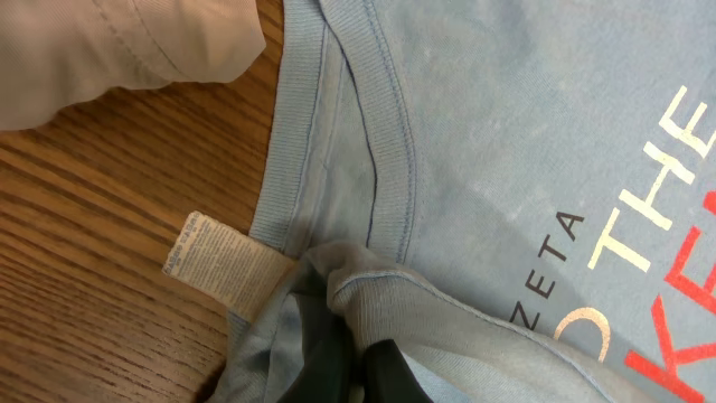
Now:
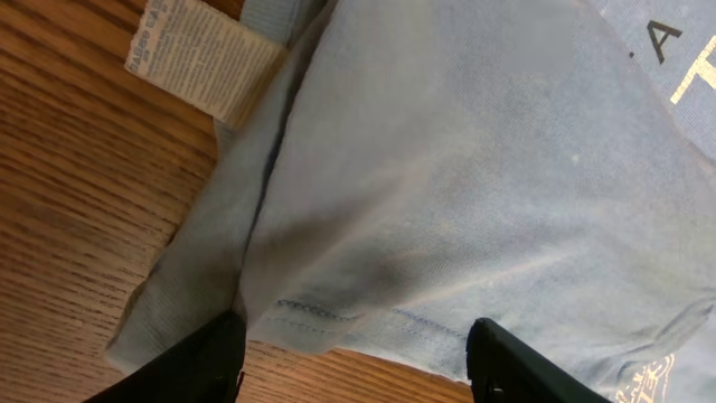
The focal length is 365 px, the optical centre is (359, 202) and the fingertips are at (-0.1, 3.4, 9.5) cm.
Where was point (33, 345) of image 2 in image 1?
out of view
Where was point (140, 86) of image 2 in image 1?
[171, 283]
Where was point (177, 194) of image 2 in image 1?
[191, 363]
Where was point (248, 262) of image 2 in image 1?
out of view
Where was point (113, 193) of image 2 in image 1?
[139, 365]
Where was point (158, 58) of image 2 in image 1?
[186, 263]
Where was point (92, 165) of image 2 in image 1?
[126, 343]
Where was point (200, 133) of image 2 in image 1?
[213, 315]
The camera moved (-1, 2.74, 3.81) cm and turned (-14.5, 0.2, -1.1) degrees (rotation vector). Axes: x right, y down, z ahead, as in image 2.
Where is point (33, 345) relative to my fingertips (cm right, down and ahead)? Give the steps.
Same point in image 1: out of view, so can't triangulate
Depth ~ 12.2 cm
Right of the camera ~ -11.1 cm
Down from the camera ~ 4.8 cm
From the fingertips = (right, down, depth) - fingertips = (-11.1, 4.8, 12.2) - (-0.1, 3.4, 9.5) = (-11.0, 1.4, 2.7) cm
Between the fingers? no
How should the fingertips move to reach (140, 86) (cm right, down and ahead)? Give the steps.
Same point in image 1: (171, 283)
Lens distortion: small
With the camera's turn undone = (171, 283) rotated by (14.5, -0.2, 1.1) degrees = (173, 186)
Shift in y = 186 - 86 = 100 px
Pixels from centre = 186 - 202 = -16 px
Depth = (focal length * move down - pixels from centre * move ahead) / shift = (365 * 2.74 - (-16) * 3.81) / 100 = (1000.1 - (-60.96)) / 100 = 1061.06 / 100 = 10.6 cm
Right of the camera = (x - centre x) * depth / focal length = (140 - 359) * 10.6 / 365 = -6.4 cm
Down from the camera = (y - centre y) * depth / focal length = (86 - 202) * 10.6 / 365 = -3.4 cm
From the fingertips = (right, down, depth) - fingertips = (-6.4, -3.4, 10.6) - (-0.1, 3.4, 9.5) = (-6.3, -6.8, 1.1) cm
Between the fingers? no
